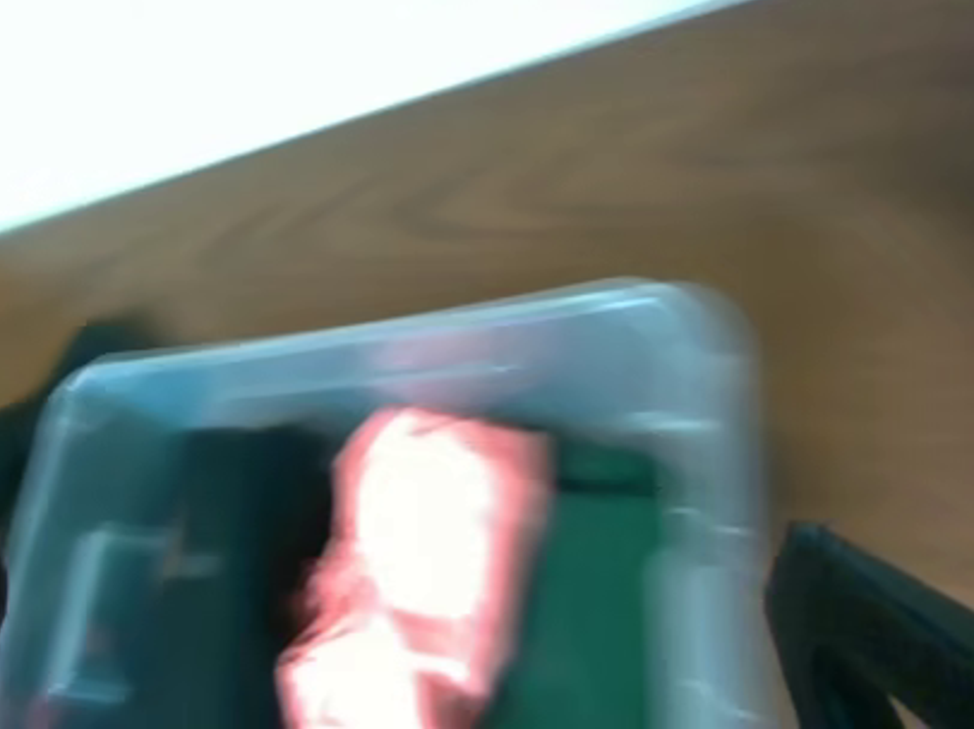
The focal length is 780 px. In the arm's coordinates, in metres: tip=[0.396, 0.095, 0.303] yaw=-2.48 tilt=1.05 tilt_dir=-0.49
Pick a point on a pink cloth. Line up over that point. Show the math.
Pink cloth: at (401, 653)
Where the gripper would land: (831, 669)
Gap right in the picture ≈ -0.159 m
Gap up in the picture ≈ 0.007 m
Picture right, in the arm's axes = (cos(yaw), sin(yaw)) = (cos(-2.48), sin(-2.48)) = (-0.789, -0.614)
Picture up, in the arm's axes = (-sin(yaw), cos(yaw)) = (0.614, -0.789)
Move = gap right * picture right + gap up * picture up = -0.159 * (-0.789, -0.614) + 0.007 * (0.614, -0.789) = (0.130, 0.092) m
Target = tip + move = (0.396, 0.095) + (0.130, 0.092) = (0.526, 0.187) m
Distance to move = sqrt(0.130^2 + 0.092^2) = 0.159 m
Lined up before the move (within 0.02 m)? 0.159 >= 0.02, so no
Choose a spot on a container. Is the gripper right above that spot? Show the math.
Container: at (603, 358)
Where the gripper would land: (831, 669)
Gap right in the picture ≈ -0.043 m
Gap up in the picture ≈ 0.114 m
Picture right, in the arm's axes = (cos(yaw), sin(yaw)) = (cos(-2.48), sin(-2.48)) = (-0.789, -0.614)
Picture up, in the arm's axes = (-sin(yaw), cos(yaw)) = (0.614, -0.789)
Move = gap right * picture right + gap up * picture up = -0.043 * (-0.789, -0.614) + 0.114 * (0.614, -0.789) = (0.104, -0.064) m
Target = tip + move = (0.396, 0.095) + (0.104, -0.064) = (0.500, 0.031) m
Distance to move = sqrt(0.104^2 + (-0.064)^2) = 0.122 m
Lined up (within 0.02 m)? 0.122 >= 0.02, so no
